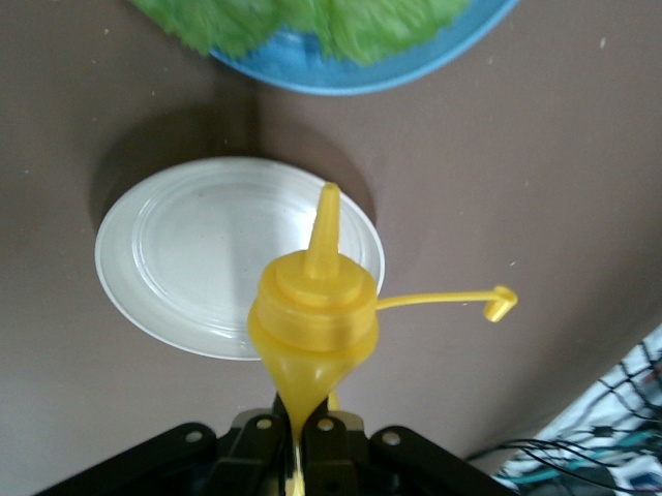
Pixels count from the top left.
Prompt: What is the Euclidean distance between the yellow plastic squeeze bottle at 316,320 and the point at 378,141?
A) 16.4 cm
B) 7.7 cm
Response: A)

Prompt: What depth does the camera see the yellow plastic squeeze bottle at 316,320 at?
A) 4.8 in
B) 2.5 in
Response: A)

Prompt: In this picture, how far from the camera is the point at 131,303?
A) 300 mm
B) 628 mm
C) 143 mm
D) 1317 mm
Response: A)

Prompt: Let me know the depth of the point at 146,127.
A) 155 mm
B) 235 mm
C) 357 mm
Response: B)

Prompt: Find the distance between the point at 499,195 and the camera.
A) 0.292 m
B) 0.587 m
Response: A)

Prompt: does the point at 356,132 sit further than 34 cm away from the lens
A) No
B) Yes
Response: A)

